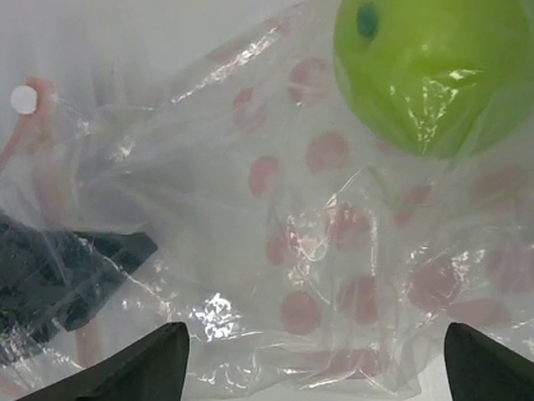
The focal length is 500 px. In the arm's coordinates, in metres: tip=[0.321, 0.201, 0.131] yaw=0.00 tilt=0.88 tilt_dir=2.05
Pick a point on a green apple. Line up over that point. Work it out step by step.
Green apple: pixel (447, 40)
Where the gripper would land: (431, 284)
Error right in the image ~ 0.022 m
Error up in the image ~ 0.096 m
Image right, in the arm's axes = (cos(yaw), sin(yaw)) = (cos(0.00), sin(0.00)) = (1.000, 0.000)
Image up, in the arm's axes = (-sin(yaw), cos(yaw)) = (0.000, 1.000)
Move = error right * image right + error up * image up = 0.022 * (1.000, 0.000) + 0.096 * (0.000, 1.000) = (0.022, 0.096) m
Target = tip + move = (0.321, 0.201) + (0.022, 0.096) = (0.343, 0.297) m
Length of the move = sqrt(0.022**2 + 0.096**2) = 0.098 m
Lined up to begin with (within 0.02 m)? 0.098 >= 0.02, so no
